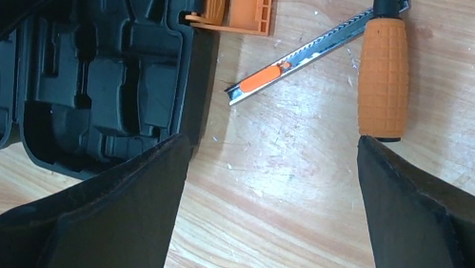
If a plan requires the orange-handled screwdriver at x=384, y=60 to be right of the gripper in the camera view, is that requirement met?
Yes
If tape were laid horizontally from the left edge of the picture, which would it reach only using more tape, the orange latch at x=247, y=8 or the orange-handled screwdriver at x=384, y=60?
The orange-handled screwdriver
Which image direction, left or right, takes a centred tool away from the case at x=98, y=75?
Right
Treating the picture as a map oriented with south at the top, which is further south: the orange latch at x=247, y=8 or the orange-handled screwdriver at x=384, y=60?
The orange latch
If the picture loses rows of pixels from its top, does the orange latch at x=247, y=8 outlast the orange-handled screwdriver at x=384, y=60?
No
